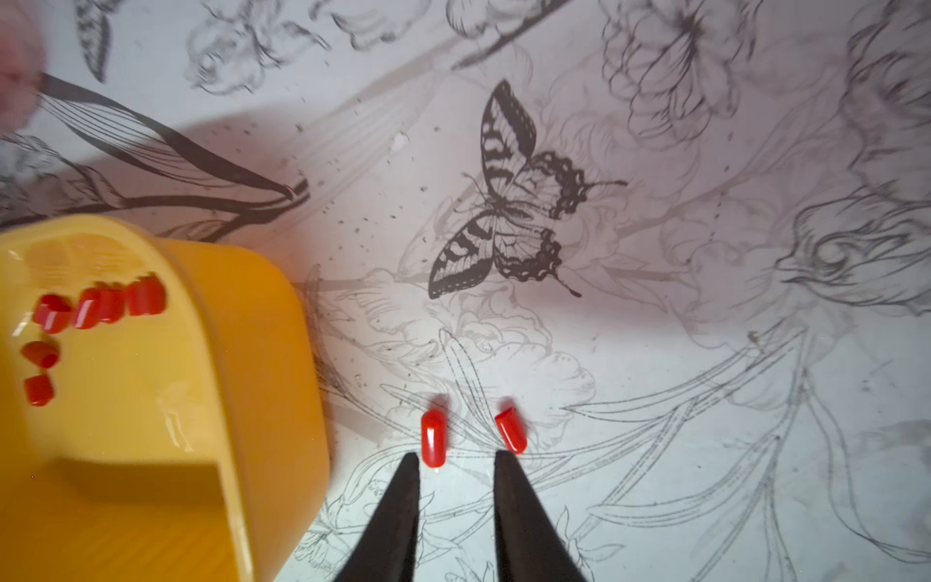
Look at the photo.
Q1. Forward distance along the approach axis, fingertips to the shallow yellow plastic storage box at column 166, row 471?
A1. approx. 67 mm

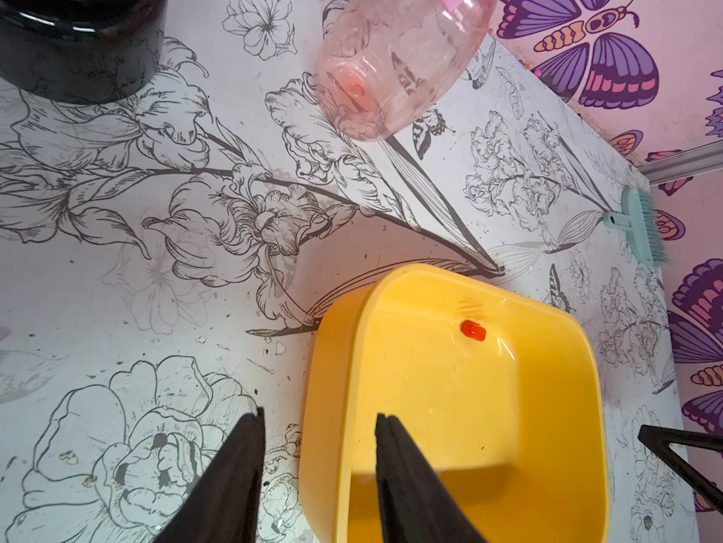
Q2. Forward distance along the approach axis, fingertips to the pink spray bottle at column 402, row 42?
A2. approx. 154 mm

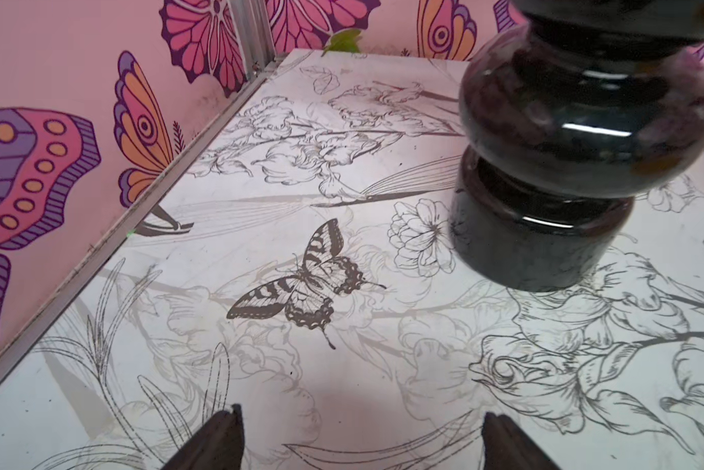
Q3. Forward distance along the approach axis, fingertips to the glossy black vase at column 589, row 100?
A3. approx. 75 mm

